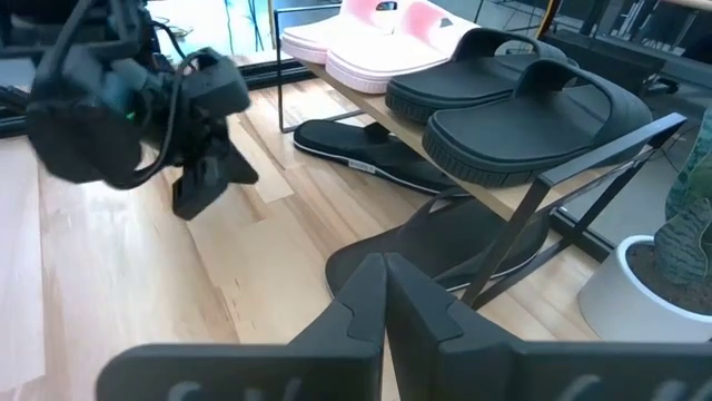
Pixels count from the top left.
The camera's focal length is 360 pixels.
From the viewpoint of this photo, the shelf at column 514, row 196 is 258 mm away.
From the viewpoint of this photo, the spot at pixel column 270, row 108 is 637 mm away.
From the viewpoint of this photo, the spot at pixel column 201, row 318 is 331 mm away.
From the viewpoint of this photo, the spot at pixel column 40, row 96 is 210 mm away.
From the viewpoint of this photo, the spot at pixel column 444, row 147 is 259 mm away.
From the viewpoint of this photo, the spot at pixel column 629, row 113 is 276 mm away.
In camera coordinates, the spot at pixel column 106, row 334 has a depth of 313 mm.
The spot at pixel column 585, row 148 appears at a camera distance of 274 mm.
